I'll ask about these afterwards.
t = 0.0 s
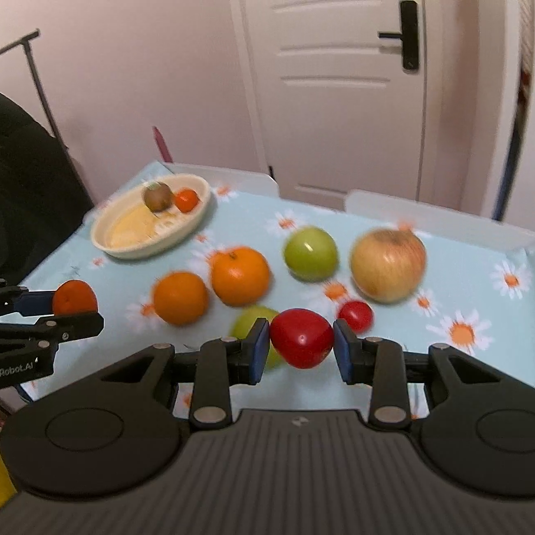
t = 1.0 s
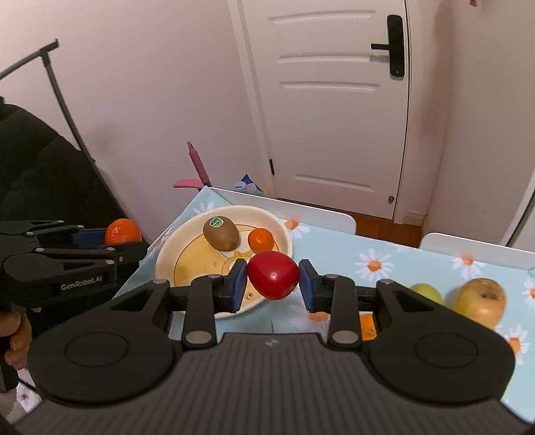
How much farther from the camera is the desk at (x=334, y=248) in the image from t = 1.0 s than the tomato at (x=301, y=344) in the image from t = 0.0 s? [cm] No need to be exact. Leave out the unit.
23
